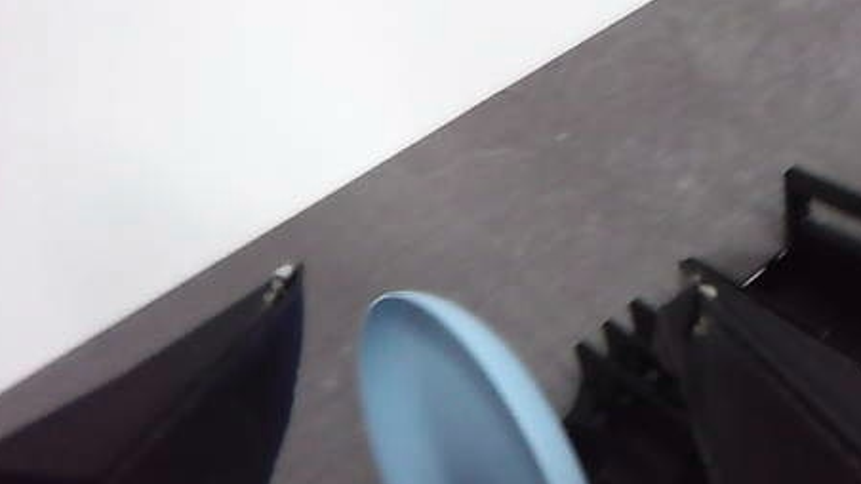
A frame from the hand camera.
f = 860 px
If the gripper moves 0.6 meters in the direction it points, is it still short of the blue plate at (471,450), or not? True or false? False.
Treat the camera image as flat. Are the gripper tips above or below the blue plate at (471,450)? Above.
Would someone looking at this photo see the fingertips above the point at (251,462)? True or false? True.
